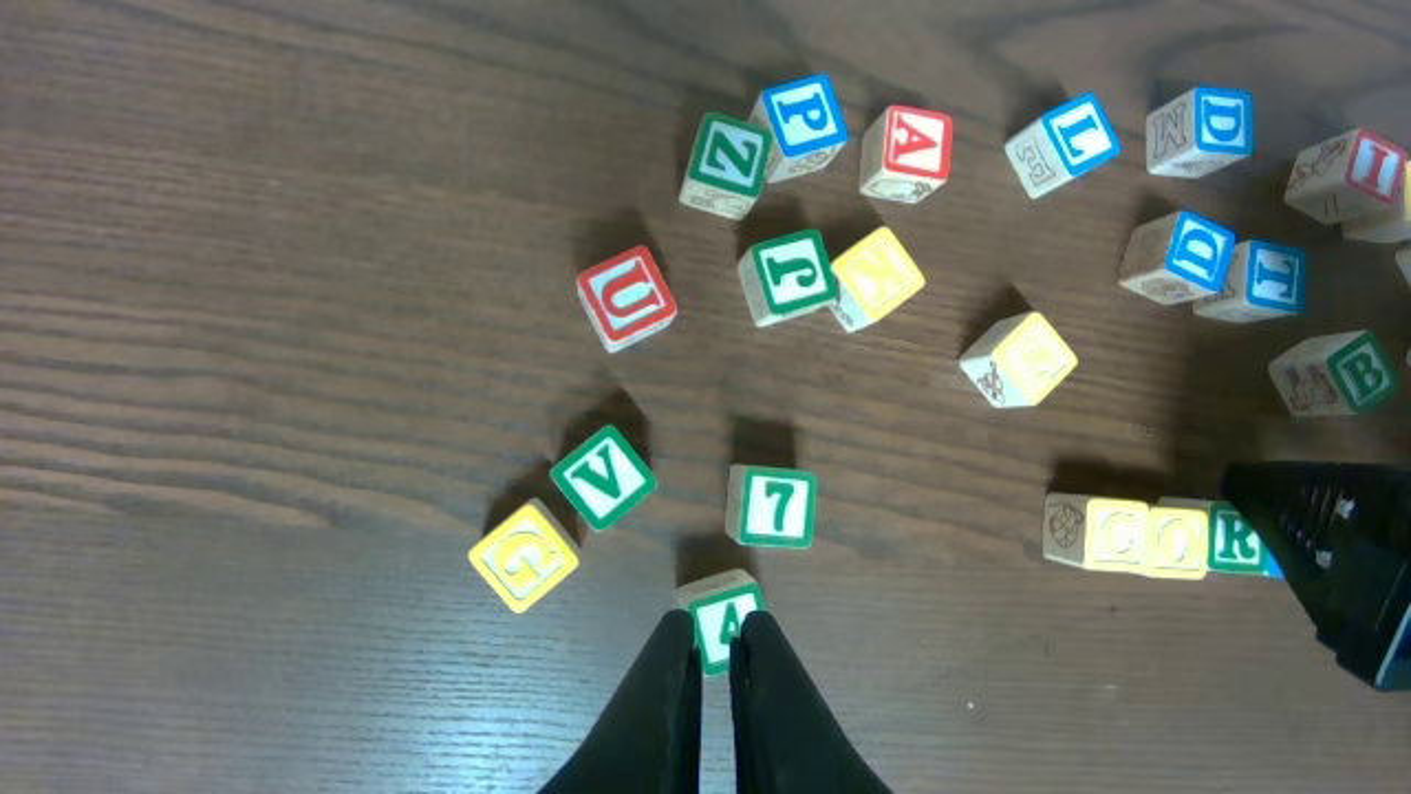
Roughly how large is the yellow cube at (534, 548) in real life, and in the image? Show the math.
Real span ≈ 3.3 cm
Endpoints: (490, 586), (561, 527)
Apparent span = √((561 - 490)² + (586 - 527)²) = 92 px
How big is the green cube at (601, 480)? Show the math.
Real span ≈ 3.0 cm
Endpoints: (573, 503), (635, 454)
Apparent span = √((635 - 573)² + (503 - 454)²) = 79 px
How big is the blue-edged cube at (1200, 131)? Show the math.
Real span ≈ 4.0 cm
Endpoints: (1200, 87), (1200, 175)
Apparent span = 175 - 87 = 88 px
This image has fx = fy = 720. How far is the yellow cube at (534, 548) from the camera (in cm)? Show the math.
Depth = focal length · real span / apparent span = 720 · 3.3 / 92 = 25.8 cm
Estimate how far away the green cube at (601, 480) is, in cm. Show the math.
Depth = focal length · real span / apparent span = 720 · 3.0 / 79 = 27.3 cm
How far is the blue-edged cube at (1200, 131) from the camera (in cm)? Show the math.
Depth = focal length · real span / apparent span = 720 · 4.0 / 88 = 32.7 cm
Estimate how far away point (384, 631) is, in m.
0.28
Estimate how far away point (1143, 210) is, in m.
0.35
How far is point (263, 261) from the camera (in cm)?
28.5
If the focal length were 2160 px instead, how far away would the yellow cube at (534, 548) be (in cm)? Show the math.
Depth = focal length · real span / apparent span = 2160 · 3.3 / 92 = 77.5 cm
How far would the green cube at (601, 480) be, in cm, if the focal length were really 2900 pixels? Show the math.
Depth = focal length · real span / apparent span = 2900 · 3.0 / 79 = 110.1 cm
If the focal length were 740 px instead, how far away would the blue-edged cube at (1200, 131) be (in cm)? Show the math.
Depth = focal length · real span / apparent span = 740 · 4.0 / 88 = 33.6 cm
